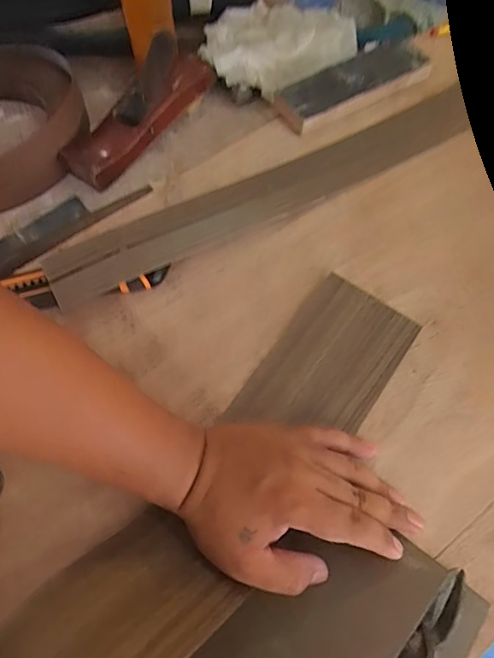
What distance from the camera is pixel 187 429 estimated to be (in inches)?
12.73

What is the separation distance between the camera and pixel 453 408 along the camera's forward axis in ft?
1.229

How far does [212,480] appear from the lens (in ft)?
0.984

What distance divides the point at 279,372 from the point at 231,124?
29.4 centimetres

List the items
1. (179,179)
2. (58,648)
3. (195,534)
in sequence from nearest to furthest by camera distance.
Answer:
1. (58,648)
2. (195,534)
3. (179,179)

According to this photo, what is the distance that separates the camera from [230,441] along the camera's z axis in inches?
12.57

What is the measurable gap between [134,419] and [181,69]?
0.402 m

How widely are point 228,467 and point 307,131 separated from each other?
0.365 meters

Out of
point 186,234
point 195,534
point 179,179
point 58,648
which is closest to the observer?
point 58,648

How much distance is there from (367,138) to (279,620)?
45.1 cm

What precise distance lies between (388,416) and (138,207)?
0.970 feet

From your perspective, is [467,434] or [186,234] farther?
[186,234]

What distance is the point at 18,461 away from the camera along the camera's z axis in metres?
0.359

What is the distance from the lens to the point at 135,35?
0.522 m

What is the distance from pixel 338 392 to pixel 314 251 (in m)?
0.139

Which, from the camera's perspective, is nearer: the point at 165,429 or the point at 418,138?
the point at 165,429

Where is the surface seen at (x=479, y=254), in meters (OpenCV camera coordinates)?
(0.210, -0.068, 0.437)

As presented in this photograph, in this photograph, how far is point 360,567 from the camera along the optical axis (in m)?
0.317

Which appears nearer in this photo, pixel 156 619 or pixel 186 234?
pixel 156 619

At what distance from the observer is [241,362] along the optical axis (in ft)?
1.319

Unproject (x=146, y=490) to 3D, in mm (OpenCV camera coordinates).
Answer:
(-62, 99, 298)

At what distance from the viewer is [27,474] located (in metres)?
0.357

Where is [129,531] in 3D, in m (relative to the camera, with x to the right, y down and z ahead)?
(-0.079, 0.136, 0.325)
